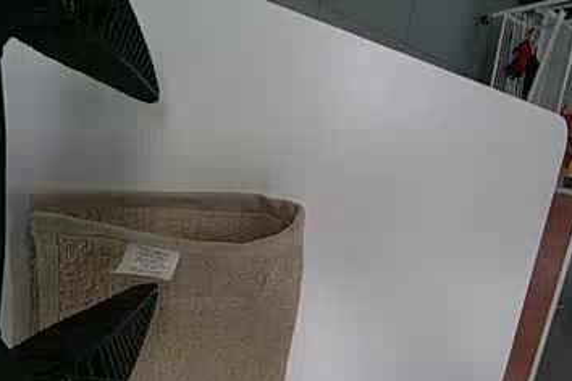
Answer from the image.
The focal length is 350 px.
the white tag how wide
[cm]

1.6

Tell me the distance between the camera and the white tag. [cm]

20.2

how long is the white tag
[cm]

2.9

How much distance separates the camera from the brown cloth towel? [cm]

23.3

